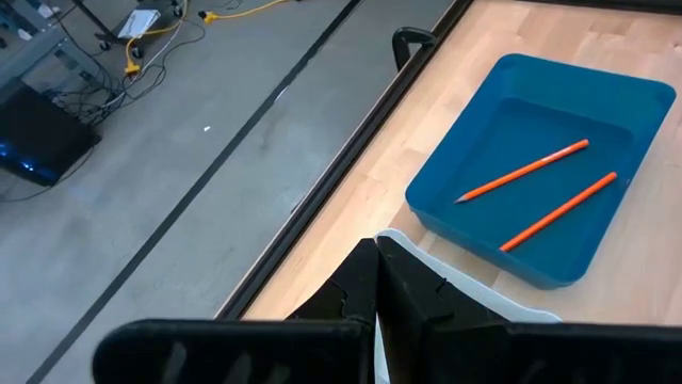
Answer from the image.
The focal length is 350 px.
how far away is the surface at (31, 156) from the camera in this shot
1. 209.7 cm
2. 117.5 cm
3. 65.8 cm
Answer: 1. 209.7 cm
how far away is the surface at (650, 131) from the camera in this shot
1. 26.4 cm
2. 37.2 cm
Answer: 2. 37.2 cm
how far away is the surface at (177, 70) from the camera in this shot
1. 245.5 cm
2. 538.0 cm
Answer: 1. 245.5 cm
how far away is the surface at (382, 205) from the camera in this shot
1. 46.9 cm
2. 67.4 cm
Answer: 1. 46.9 cm
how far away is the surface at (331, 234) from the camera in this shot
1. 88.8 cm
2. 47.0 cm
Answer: 2. 47.0 cm
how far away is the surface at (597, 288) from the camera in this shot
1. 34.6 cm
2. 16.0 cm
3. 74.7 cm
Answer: 1. 34.6 cm
